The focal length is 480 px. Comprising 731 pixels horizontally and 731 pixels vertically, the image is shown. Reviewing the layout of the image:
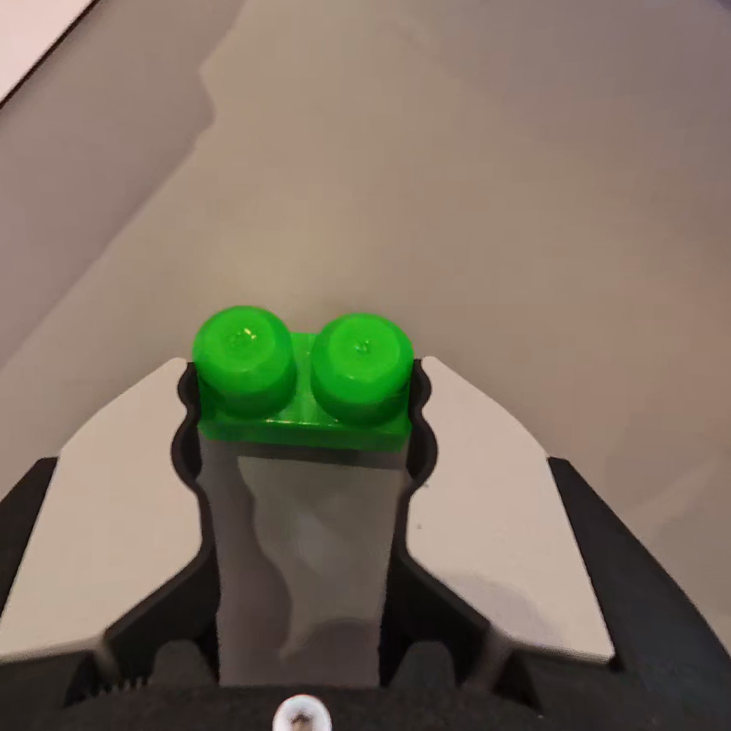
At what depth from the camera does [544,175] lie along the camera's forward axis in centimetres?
18.6

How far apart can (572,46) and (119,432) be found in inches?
8.24

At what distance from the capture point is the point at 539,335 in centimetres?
17.5

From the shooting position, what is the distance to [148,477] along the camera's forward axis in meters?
0.080

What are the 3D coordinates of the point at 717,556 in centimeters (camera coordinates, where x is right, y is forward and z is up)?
(11.2, 16.7, -6.3)

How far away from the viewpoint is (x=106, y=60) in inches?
6.96

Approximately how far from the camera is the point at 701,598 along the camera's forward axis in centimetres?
16.3

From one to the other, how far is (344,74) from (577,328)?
126 millimetres

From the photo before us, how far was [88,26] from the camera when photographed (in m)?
0.178

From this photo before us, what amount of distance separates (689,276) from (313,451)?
0.474ft

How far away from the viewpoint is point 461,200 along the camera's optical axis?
181 mm

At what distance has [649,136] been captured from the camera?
192 mm

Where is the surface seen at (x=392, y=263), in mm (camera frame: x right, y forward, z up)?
(8, 174, 35)

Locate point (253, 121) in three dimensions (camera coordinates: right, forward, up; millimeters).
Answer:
(-43, 178, 89)

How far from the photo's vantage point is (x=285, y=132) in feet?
0.587
